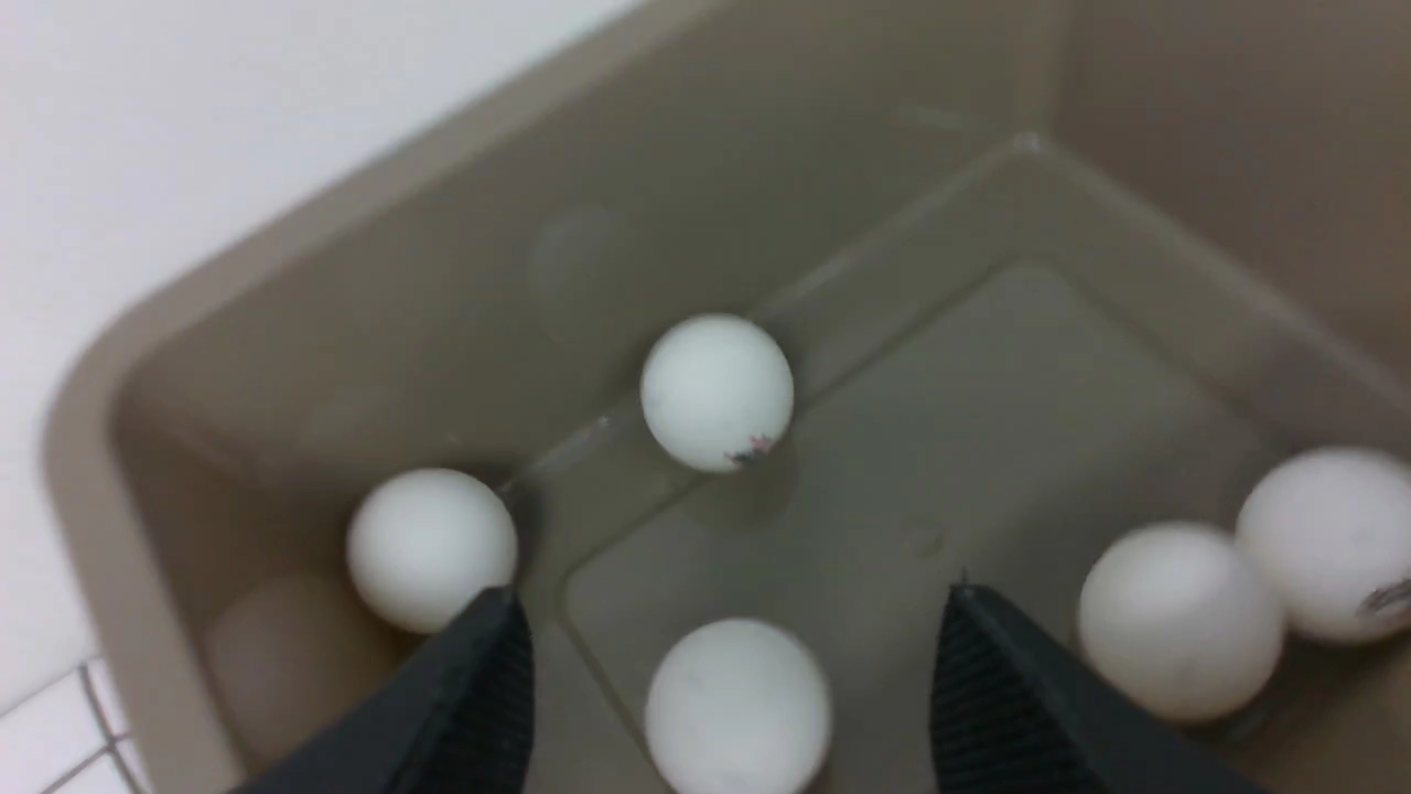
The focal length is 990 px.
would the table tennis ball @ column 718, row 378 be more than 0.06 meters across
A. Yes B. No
B
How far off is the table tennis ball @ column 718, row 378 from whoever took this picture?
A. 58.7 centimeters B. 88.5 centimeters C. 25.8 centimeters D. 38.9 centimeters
C
